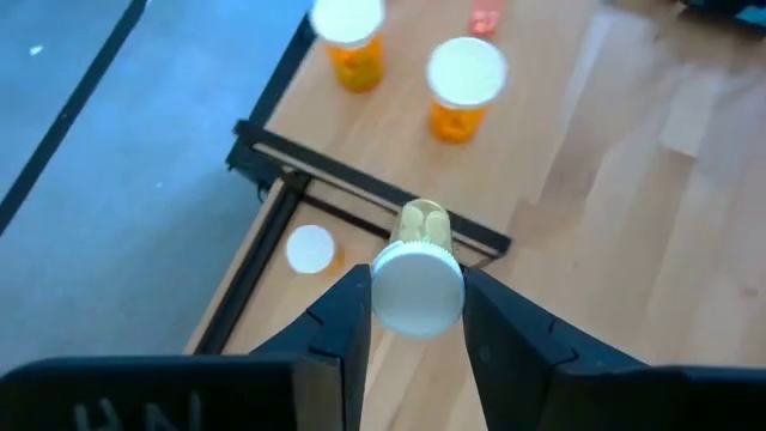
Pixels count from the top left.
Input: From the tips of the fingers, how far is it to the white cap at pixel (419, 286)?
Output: 0.4 in.
